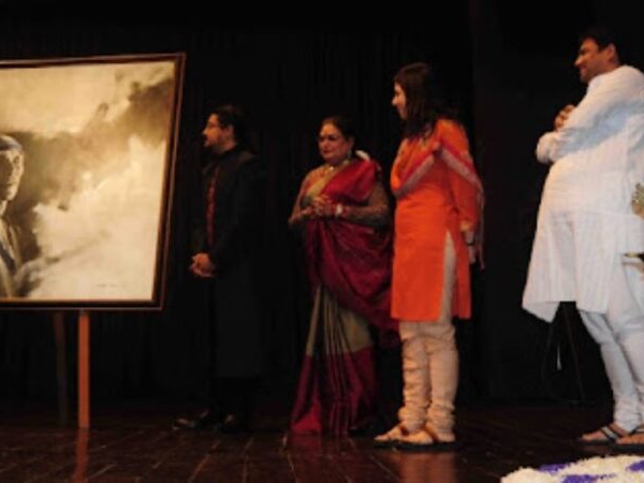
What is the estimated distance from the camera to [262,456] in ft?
8.24

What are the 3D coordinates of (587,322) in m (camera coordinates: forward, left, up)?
(2.82, -0.92, -0.28)

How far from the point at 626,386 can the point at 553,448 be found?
0.34 metres

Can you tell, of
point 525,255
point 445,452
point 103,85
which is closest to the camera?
point 445,452

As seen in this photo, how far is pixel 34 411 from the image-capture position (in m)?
4.36

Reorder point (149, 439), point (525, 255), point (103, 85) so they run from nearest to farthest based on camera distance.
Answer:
point (149, 439) < point (103, 85) < point (525, 255)

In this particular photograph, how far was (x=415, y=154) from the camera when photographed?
2.79 metres

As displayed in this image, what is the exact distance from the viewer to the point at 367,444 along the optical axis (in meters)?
2.84

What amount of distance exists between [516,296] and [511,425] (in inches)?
60.1

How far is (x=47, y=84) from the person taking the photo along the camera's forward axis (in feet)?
12.1

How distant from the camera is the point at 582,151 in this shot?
281cm

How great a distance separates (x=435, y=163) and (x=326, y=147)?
73 cm

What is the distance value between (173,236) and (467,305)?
3165 millimetres

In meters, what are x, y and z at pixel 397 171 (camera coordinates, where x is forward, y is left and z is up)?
(2.86, -0.27, 0.25)

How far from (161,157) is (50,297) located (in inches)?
30.2

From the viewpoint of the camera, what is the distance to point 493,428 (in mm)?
3399

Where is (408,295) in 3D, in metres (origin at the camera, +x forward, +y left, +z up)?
(2.70, -0.29, -0.18)

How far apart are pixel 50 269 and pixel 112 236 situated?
30 centimetres

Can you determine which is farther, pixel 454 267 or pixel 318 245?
pixel 318 245

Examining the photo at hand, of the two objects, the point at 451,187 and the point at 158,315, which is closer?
the point at 451,187

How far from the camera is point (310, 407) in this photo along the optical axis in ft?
10.9

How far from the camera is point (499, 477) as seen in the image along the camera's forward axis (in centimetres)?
205

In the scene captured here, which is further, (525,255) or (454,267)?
(525,255)
